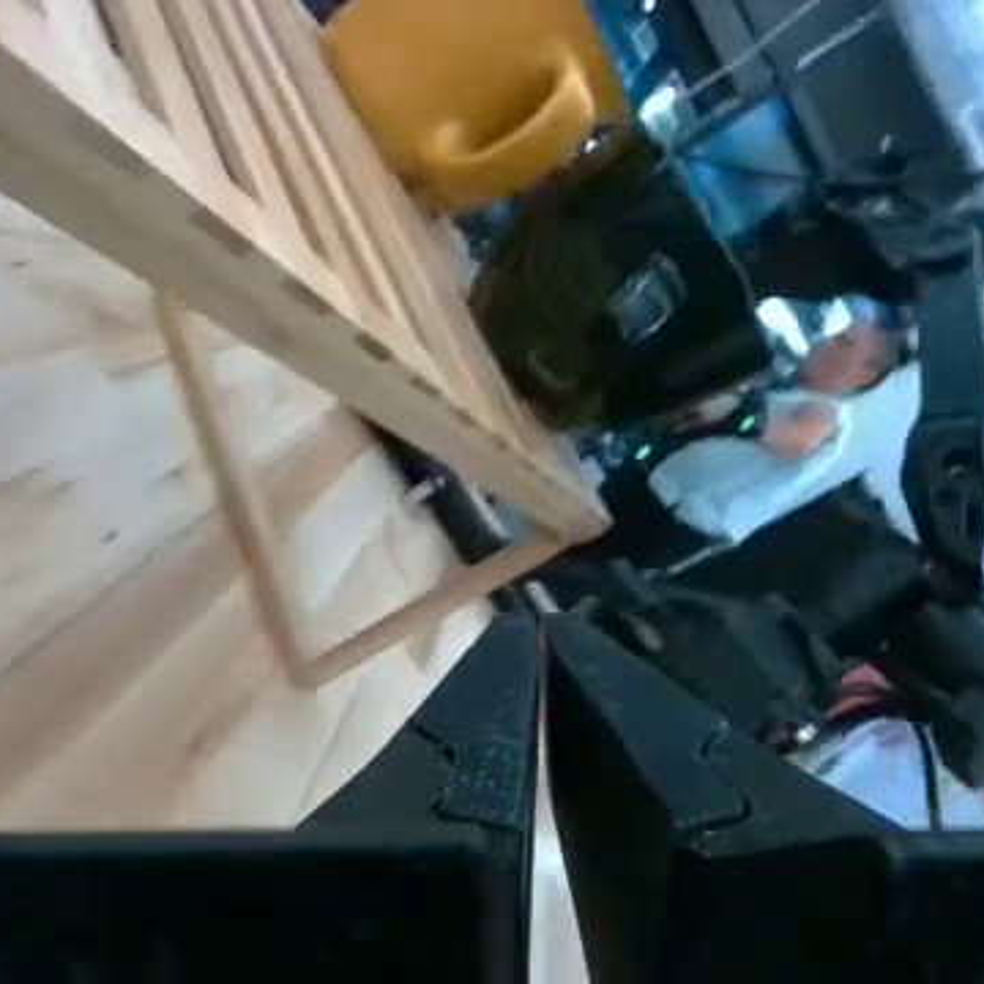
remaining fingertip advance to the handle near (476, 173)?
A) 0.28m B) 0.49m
A
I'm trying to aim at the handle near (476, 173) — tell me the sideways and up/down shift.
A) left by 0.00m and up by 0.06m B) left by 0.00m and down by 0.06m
A
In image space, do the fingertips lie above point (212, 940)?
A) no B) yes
B
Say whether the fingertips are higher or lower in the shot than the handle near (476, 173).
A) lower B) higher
A
